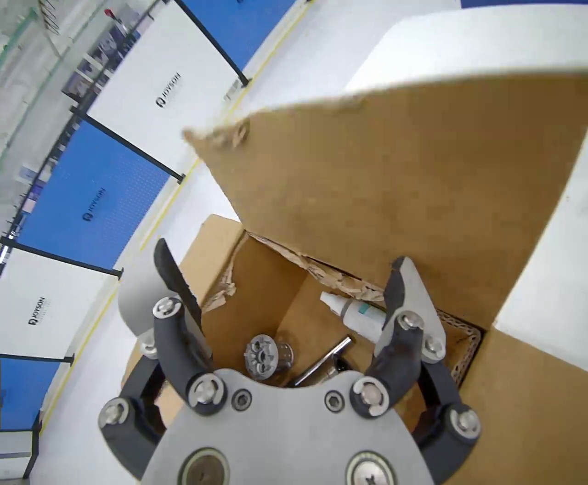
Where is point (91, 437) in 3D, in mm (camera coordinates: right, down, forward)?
(-1736, 1704, 1751)

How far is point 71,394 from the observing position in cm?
231.2

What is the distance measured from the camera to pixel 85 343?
2585 mm

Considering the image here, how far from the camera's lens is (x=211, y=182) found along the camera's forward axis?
7.141ft

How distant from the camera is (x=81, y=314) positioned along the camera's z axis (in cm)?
256.3

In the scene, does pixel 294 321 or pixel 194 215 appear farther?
pixel 194 215

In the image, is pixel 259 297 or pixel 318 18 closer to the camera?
pixel 259 297

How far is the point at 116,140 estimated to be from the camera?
7.039ft

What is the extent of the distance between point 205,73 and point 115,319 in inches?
113.53

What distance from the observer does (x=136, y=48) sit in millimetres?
1921

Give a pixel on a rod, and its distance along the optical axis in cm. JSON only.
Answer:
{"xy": [318, 364], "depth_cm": 27.9}

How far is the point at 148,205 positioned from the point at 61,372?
8.176ft

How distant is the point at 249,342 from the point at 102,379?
8.782ft

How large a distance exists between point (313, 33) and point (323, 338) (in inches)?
119.57

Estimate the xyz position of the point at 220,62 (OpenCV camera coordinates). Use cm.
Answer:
(-73.2, -207.5, 237.6)

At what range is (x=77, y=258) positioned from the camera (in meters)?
2.334

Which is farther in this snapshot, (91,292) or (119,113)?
(91,292)

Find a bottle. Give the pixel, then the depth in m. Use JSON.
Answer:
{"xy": [357, 314], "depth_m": 0.265}

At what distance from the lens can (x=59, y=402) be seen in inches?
96.64
